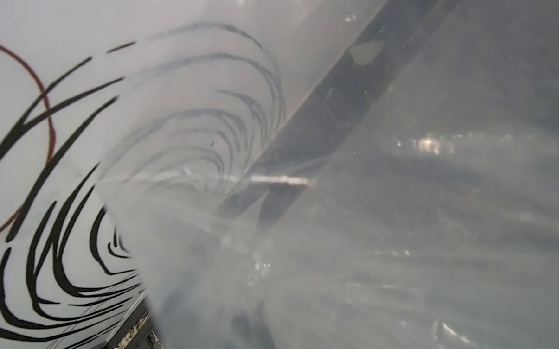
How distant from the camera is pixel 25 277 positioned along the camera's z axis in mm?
187

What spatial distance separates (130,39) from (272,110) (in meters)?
0.17

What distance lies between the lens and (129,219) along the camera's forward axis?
9.19 inches

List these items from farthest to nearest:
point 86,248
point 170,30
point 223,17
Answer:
point 86,248 → point 223,17 → point 170,30

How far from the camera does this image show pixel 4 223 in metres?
0.15

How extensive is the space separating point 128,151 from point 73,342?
0.683 feet

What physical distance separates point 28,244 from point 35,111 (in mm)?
88

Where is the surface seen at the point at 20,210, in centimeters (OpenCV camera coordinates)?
(-14.0, 1.8, 15.5)

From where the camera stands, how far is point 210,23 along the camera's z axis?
17.9 cm

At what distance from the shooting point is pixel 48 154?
14.7cm

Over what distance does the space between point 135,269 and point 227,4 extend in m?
0.24

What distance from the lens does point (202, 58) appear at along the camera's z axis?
0.19 meters

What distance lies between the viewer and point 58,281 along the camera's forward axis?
0.21m

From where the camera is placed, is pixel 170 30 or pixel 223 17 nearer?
pixel 170 30

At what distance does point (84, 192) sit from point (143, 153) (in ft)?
0.14

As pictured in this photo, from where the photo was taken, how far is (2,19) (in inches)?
3.96

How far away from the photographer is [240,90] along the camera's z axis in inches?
9.58

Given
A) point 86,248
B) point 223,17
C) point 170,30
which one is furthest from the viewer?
point 86,248

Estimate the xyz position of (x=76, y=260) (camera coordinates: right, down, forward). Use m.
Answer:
(-0.148, 0.058, 0.216)

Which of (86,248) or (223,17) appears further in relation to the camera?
(86,248)

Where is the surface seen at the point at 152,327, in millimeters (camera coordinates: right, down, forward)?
(-128, 142, 308)

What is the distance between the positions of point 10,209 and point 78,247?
6.6cm
